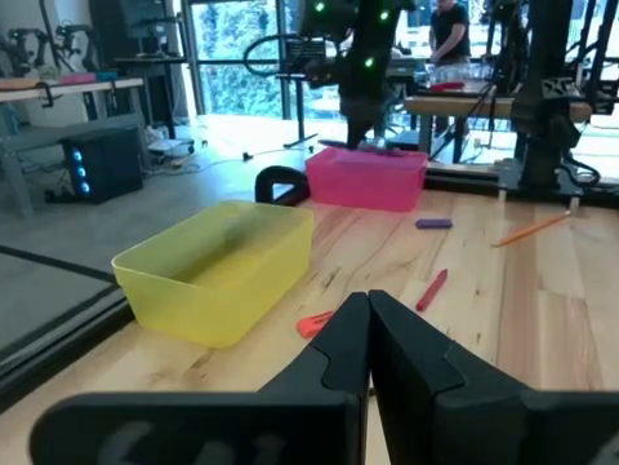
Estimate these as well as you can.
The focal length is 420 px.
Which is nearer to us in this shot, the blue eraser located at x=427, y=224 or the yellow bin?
the yellow bin

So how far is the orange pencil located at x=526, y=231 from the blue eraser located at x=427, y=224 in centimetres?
approximately 13.3 cm

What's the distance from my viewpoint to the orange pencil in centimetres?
approximately 56.7 cm

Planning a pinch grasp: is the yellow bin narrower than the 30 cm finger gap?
yes

